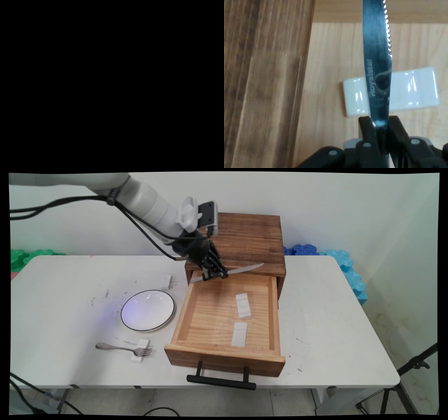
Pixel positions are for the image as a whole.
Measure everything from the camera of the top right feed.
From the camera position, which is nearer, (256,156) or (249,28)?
(256,156)

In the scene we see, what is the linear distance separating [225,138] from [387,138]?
0.150m

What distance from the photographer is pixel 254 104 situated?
269 mm

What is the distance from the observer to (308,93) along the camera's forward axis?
371 millimetres

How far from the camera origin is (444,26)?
0.361 m

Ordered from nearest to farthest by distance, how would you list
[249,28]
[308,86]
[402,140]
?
[402,140] < [249,28] < [308,86]

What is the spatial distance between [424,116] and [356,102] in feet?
0.246

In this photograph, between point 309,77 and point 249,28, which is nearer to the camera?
point 249,28

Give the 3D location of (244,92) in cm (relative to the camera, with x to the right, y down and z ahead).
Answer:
(-8.0, 0.8, 27.4)

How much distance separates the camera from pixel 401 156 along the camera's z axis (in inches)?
6.06

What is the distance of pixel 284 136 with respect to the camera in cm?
25.6

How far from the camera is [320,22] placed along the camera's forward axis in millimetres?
390

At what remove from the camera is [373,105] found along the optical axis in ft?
0.610

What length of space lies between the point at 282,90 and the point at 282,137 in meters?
0.040

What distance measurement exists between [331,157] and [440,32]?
0.882ft

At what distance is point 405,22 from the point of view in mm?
368

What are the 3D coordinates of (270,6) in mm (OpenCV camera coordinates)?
(-60, -71, 291)
